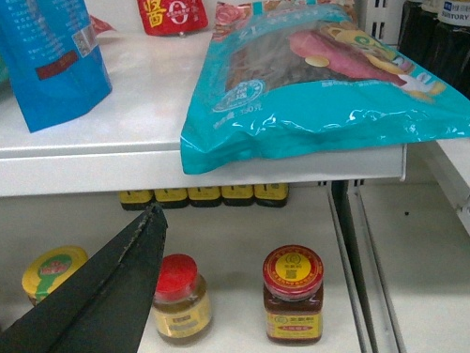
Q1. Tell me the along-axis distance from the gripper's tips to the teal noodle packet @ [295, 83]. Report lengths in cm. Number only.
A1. 18.4

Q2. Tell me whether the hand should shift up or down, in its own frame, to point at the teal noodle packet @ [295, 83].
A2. down

